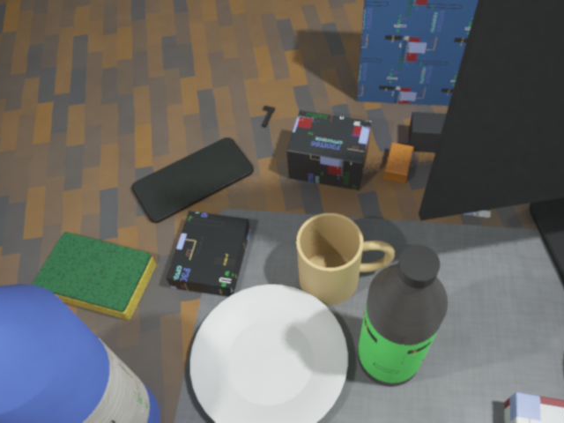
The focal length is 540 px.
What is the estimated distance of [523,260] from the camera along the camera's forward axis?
62.3 cm

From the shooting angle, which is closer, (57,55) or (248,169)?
(248,169)

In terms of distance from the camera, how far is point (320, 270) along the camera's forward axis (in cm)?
54.0

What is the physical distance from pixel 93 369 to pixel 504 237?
0.478m

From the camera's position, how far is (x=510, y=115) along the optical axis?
0.387m

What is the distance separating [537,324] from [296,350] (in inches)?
10.39

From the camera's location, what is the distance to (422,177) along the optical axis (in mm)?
696

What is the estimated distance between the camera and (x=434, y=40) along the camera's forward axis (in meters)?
0.669

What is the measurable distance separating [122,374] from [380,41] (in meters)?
0.490

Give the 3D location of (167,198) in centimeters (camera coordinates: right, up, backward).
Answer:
(-14.4, 1.6, -69.1)

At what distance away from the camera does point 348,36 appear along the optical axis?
85.2 centimetres

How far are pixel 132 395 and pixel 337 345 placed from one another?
21.0 centimetres

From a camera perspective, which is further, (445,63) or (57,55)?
(57,55)

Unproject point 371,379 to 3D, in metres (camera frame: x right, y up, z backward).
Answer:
(0.093, -0.174, -0.558)

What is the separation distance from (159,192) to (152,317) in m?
0.166

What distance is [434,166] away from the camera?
43.3 cm

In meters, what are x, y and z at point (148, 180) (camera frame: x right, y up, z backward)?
(-0.172, 0.040, -0.709)

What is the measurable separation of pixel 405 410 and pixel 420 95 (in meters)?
0.424

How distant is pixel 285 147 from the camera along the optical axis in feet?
2.415

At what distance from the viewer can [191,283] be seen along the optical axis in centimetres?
60.7
